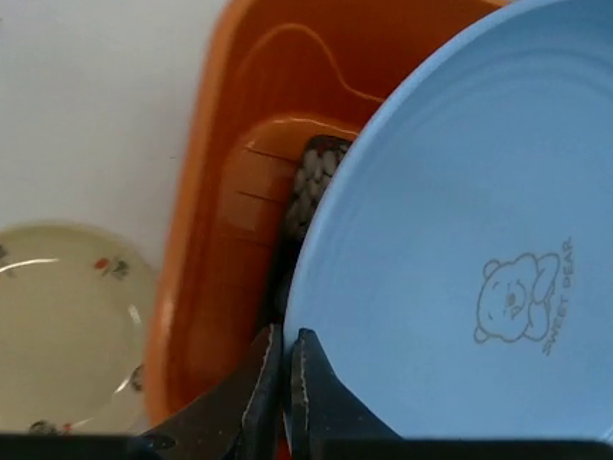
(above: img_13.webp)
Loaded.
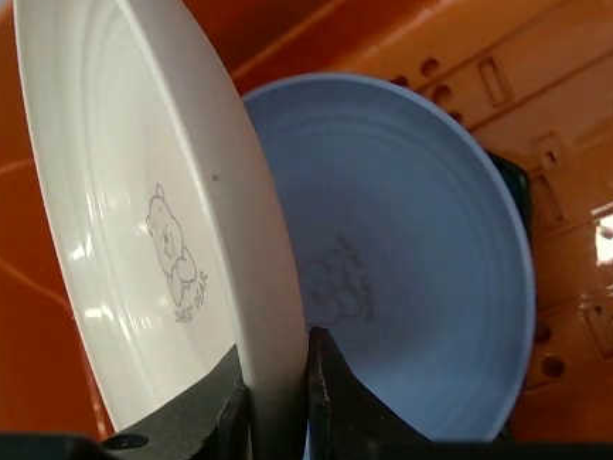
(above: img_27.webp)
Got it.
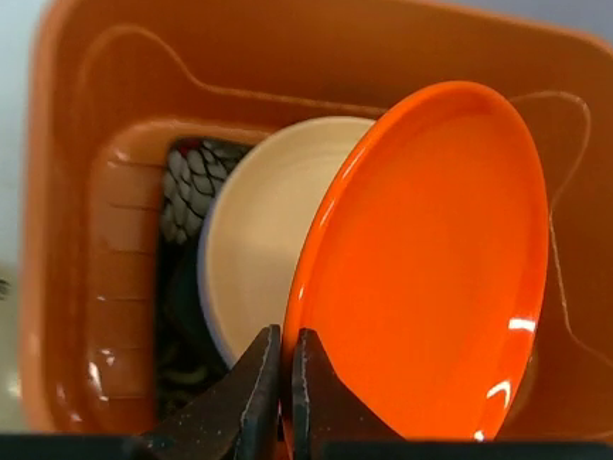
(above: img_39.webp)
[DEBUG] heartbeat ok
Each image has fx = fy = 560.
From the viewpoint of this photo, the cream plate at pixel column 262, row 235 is 13.4 inches away.
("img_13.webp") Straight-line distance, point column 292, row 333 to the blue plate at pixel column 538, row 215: 3.5 inches.
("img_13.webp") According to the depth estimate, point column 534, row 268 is 7.0 inches from the camera.
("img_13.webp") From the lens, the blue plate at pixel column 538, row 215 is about 6.8 inches away.
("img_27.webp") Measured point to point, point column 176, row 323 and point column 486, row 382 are 4.7 inches apart.
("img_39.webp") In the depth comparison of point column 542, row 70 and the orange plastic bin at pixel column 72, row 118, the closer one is the orange plastic bin at pixel column 72, row 118.
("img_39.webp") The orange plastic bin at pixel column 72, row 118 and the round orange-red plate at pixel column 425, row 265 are 7.8 inches apart.
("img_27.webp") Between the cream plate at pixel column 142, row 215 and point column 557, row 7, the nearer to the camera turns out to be the cream plate at pixel column 142, row 215.
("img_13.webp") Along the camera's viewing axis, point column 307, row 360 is 4.5 inches out.
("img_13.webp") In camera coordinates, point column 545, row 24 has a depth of 5.6 inches.
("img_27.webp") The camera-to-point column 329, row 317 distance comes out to 9.5 inches.
